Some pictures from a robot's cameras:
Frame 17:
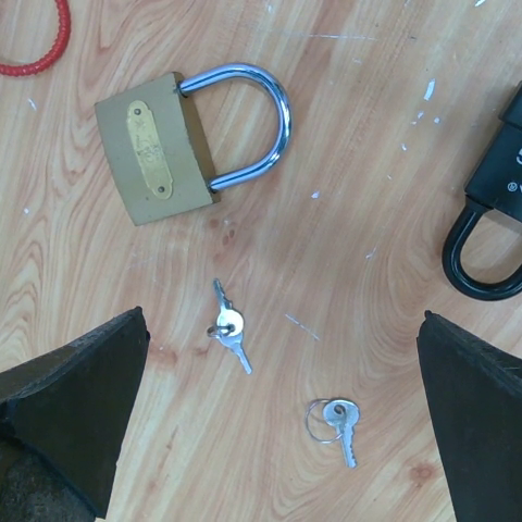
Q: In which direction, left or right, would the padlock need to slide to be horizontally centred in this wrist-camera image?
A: Right
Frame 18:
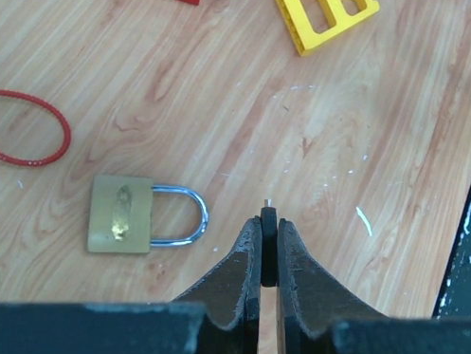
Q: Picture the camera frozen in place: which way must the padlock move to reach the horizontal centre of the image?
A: Right
